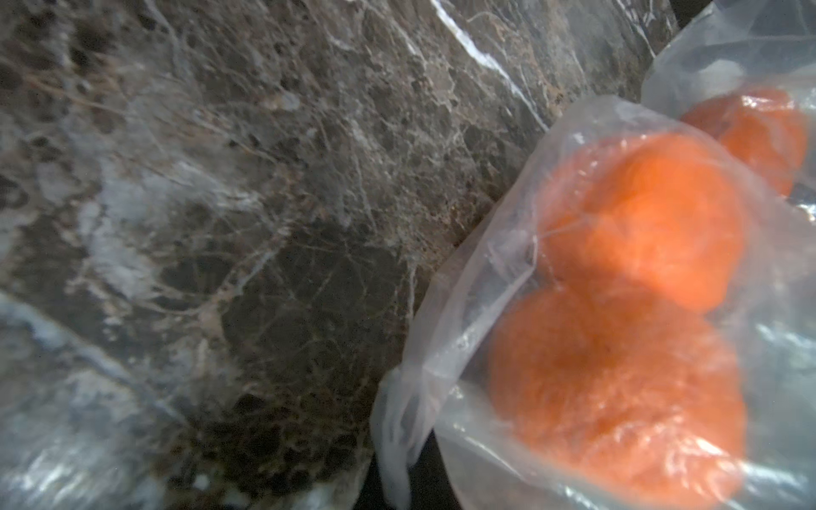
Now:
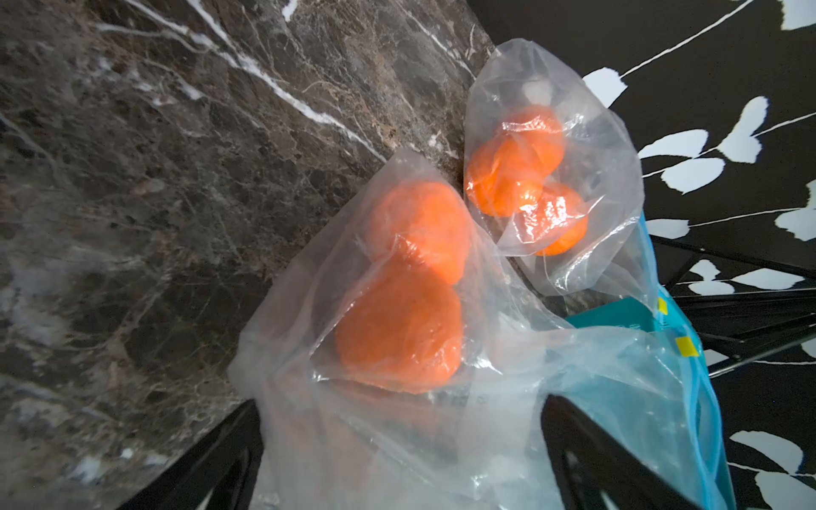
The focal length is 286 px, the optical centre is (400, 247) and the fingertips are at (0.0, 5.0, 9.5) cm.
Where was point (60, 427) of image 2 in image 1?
[123, 424]
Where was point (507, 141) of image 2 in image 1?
[744, 124]
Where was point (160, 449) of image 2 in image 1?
[243, 484]
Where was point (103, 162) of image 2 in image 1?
[233, 56]
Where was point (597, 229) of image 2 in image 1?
out of view
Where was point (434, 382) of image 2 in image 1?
[666, 504]
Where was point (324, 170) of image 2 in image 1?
[481, 128]
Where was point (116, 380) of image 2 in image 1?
[203, 367]
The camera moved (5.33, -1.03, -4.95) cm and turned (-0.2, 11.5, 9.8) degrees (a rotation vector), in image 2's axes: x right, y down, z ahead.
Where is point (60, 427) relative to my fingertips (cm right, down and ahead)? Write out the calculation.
In image 1: (123, 424)
Lens distortion: small
Corrected for the turn = (123, 424) rotated by (0.2, -11.5, -9.8) degrees = (32, 528)
Shift in y = 528 - 427 = 101 px
Pixels from centre = 528 - 247 = 281 px
Depth = (focal length · move down - pixels from centre · move ahead) / shift = (286 · (-1.03) - 281 · (-4.95)) / 101 = (-294.58 - (-1390.95)) / 101 = 1096.37 / 101 = 10.9 cm
Right of the camera ≈ -13.0 cm
Down from the camera ≈ 6.5 cm
Offset = (right, down, depth) - fingertips = (-13.0, 6.5, 10.9) - (0.0, 5.0, 9.5) = (-13.0, 1.5, 1.4) cm
Between the fingers? no
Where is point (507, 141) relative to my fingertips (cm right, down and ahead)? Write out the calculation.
In image 1: (744, 124)
Lens distortion: small
Corrected for the turn = (744, 124) rotated by (0.2, -11.5, -9.8) degrees = (610, 102)
Shift in x = 610 - 507 = 103 px
Pixels from centre = 610 - 400 = 210 px
Depth = (focal length · move right - pixels from centre · move ahead) / shift = (286 · 5.33 - 210 · (-4.95)) / 103 = (1524.38 - (-1039.5)) / 103 = 2563.88 / 103 = 24.9 cm
Right of the camera ≈ 9.3 cm
Down from the camera ≈ -8.7 cm
Offset = (right, down, depth) - fingertips = (9.3, -8.7, 24.9) - (0.0, 5.0, 9.5) = (9.3, -13.7, 15.4) cm
Between the fingers? no
